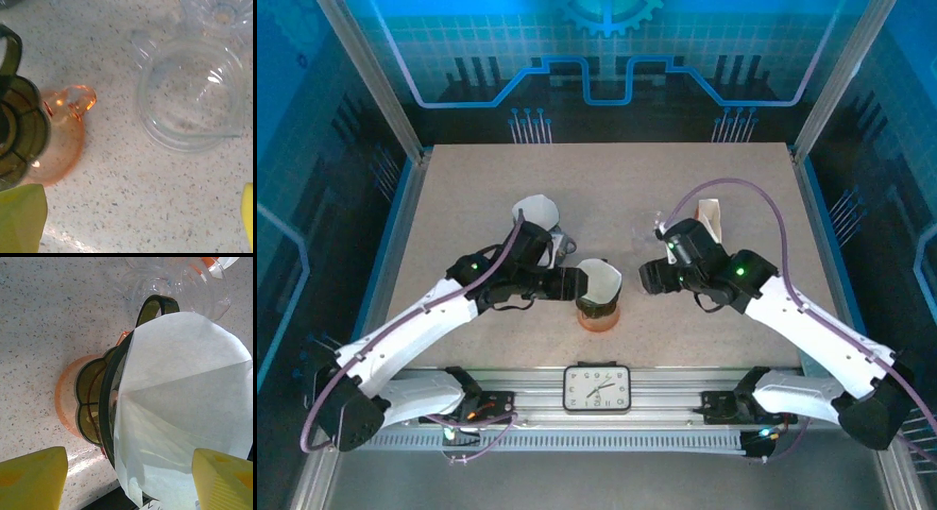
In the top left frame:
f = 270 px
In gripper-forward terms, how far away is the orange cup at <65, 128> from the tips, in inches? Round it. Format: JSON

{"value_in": 7}

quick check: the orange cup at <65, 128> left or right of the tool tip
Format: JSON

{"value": "left"}

